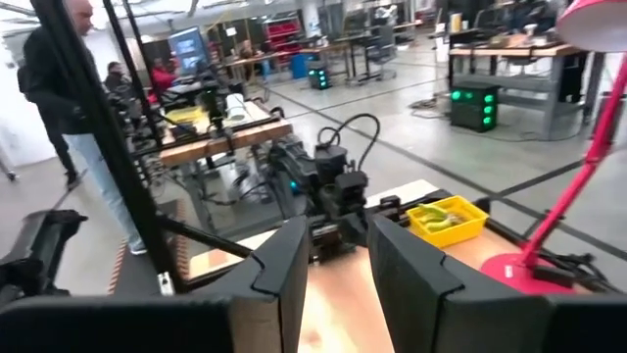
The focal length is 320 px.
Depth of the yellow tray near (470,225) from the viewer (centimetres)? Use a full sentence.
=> From where the picture was taken, the yellow tray near (470,225) is about 73.5 cm away.
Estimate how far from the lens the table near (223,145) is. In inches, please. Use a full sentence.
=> In camera coordinates, the table near (223,145) has a depth of 73.0 in.
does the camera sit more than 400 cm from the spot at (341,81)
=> Yes
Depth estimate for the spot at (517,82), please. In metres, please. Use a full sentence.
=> The spot at (517,82) sits 3.269 m from the camera.
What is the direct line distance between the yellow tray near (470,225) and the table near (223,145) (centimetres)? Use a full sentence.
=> The straight-line distance between the yellow tray near (470,225) and the table near (223,145) is 145.3 cm.
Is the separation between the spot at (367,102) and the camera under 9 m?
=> Yes
